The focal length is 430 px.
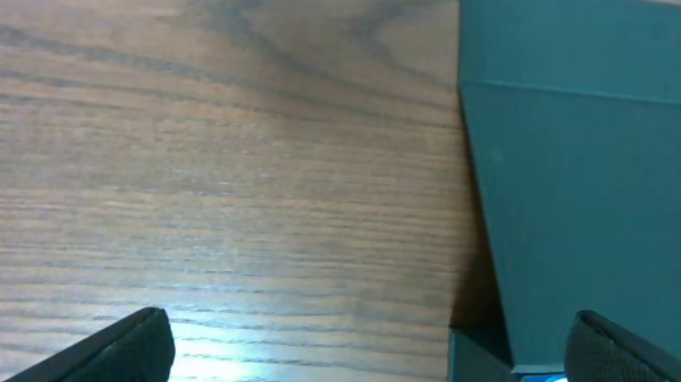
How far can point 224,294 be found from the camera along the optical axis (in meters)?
0.263

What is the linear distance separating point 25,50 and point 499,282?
0.293 metres

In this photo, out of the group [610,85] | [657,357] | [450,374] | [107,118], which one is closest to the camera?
[657,357]

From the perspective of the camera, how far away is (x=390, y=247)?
27.8 cm

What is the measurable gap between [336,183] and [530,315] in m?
0.135

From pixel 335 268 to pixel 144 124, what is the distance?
5.65 inches

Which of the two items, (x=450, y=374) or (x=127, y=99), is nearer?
(x=127, y=99)

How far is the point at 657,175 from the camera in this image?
10.62 inches

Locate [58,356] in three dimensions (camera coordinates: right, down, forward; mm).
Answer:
(-45, 27, 72)

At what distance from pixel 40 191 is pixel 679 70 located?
443mm

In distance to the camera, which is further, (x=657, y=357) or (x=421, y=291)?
(x=421, y=291)

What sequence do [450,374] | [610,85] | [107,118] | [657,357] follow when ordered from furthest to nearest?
[610,85] > [450,374] > [107,118] > [657,357]

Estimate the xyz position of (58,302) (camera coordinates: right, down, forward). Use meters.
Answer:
(-0.158, 0.062, 0.251)

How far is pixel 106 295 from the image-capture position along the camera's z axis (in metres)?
0.255

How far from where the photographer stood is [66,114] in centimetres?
25.4

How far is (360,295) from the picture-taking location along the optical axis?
274 mm

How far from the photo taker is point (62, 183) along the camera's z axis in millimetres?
253

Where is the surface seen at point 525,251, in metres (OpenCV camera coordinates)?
(0.101, 0.033, 0.229)

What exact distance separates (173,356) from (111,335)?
0.026 m

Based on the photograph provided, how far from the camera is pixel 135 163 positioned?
258mm

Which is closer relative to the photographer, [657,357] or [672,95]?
[657,357]

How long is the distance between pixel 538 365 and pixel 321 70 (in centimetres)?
20.6

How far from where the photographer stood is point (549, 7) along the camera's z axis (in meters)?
0.297
